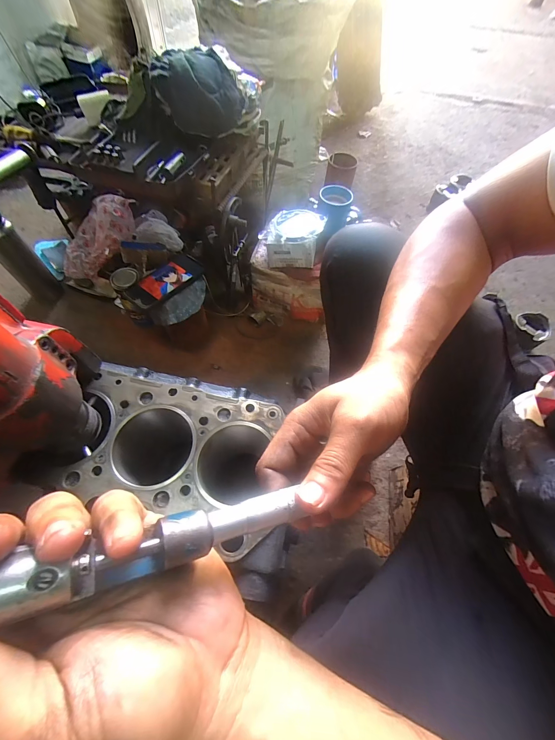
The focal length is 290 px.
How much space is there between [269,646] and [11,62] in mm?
1952

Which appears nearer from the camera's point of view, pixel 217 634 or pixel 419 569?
pixel 217 634

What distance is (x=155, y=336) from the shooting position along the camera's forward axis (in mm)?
794

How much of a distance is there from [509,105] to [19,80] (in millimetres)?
2394

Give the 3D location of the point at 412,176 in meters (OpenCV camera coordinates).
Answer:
(0.578, -0.833, 1.249)

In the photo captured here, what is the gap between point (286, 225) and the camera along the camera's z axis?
0.652 m

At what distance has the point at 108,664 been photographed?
103mm

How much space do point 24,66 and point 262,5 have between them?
3.868 ft

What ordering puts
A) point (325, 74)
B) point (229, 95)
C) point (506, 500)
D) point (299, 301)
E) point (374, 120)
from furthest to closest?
point (374, 120) > point (325, 74) > point (299, 301) > point (229, 95) > point (506, 500)

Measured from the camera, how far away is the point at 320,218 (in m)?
0.659

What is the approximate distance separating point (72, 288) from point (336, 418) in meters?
0.945

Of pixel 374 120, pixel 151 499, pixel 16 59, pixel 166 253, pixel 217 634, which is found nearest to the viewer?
pixel 217 634

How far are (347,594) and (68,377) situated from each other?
443 mm

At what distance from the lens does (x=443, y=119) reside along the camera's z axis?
1.476 meters

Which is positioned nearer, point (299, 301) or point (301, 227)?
point (301, 227)

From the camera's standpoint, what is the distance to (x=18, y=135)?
0.552 m

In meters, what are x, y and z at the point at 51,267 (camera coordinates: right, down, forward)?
(-0.674, -0.305, 0.867)

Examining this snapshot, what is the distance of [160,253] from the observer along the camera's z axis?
26.92 inches

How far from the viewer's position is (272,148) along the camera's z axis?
2.968 ft

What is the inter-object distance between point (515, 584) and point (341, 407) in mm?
265

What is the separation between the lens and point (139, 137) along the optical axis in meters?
0.548

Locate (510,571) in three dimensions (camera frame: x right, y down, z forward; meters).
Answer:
(0.219, 0.189, 0.273)

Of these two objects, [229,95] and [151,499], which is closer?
[151,499]
